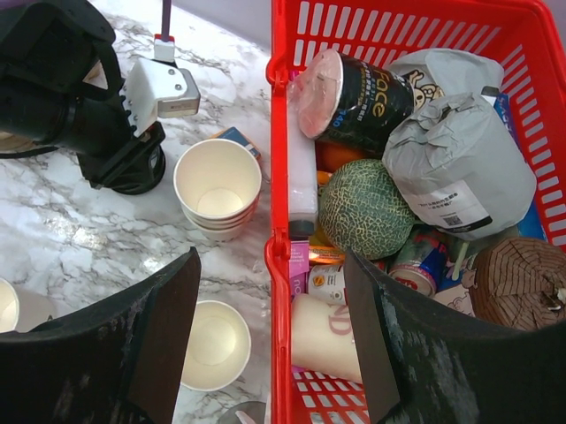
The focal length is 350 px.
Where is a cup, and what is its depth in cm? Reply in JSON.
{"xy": [218, 349], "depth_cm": 40.2}
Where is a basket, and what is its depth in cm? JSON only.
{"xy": [514, 33], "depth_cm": 41.9}
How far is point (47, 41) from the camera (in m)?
0.24
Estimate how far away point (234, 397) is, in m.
0.44
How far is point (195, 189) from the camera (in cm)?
42.2
